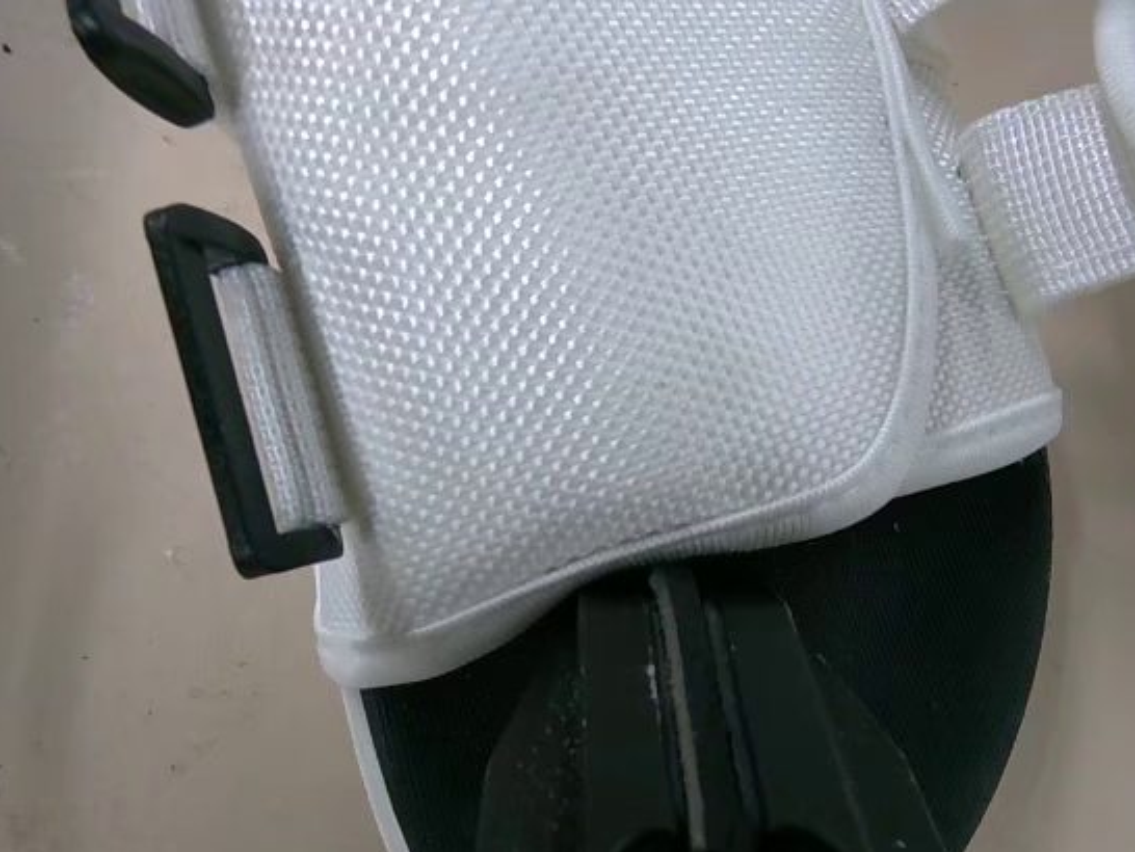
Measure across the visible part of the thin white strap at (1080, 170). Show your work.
Actual size ≈ 2.3 cm
Endpoints: (1054, 96), (1120, 280)
Size in the image = sqrt((1120 - 1054)^2 + (280 - 96)^2) = 195 px
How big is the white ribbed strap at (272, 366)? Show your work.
Actual size ≈ 2.5 cm
Endpoints: (245, 266), (315, 525)
Size in the image = sqrt((315 - 245)^2 + (525 - 266)^2) = 268 px
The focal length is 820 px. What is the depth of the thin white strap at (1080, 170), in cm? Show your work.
Depth = focal length * actual size / size in the image = 820 * 2.3 / 195 = 9.7 cm
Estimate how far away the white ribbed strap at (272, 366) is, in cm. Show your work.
Depth = focal length * actual size / size in the image = 820 * 2.5 / 268 = 7.6 cm
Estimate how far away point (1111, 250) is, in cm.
9.3
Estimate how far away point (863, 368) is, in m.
0.08
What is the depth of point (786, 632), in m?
0.07
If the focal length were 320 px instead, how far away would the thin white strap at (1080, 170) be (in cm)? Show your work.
Depth = focal length * actual size / size in the image = 320 * 2.3 / 195 = 3.8 cm
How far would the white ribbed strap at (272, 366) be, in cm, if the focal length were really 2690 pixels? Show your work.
Depth = focal length * actual size / size in the image = 2690 * 2.5 / 268 = 25.1 cm
